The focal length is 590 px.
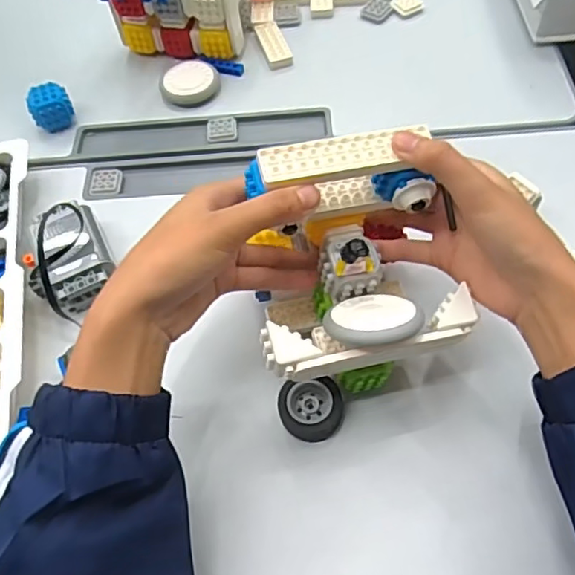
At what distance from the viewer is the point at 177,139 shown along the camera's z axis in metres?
0.55

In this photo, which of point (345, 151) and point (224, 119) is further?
point (224, 119)

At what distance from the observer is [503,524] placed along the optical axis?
1.184 feet

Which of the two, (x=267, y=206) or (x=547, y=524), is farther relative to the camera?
(x=547, y=524)

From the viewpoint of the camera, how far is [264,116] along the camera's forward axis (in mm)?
553

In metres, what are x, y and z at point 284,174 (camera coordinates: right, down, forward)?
(-0.001, -0.063, 0.329)

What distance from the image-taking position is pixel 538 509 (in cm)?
36.0

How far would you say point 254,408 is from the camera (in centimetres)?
40.9

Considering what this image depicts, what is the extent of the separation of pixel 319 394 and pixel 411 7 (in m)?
0.43

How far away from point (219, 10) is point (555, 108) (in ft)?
1.05

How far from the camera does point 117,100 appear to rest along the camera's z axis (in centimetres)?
57.7

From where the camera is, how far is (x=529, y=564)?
1.143ft

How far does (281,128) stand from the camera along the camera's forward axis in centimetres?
54.5

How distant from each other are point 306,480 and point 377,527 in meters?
0.05

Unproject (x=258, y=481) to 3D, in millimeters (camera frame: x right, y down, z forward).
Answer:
(-19, 128, 389)

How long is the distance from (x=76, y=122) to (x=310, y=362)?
1.216 ft

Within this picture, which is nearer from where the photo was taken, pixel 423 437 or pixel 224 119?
pixel 423 437

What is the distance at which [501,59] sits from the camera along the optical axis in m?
0.56

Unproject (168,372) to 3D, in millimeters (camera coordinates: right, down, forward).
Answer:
(-85, 61, 421)

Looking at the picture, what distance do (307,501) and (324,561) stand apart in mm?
36

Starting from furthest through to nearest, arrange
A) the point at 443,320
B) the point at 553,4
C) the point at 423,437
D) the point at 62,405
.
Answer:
the point at 553,4, the point at 423,437, the point at 443,320, the point at 62,405

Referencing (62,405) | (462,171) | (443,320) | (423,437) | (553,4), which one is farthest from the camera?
(553,4)

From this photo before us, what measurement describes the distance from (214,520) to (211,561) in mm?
24
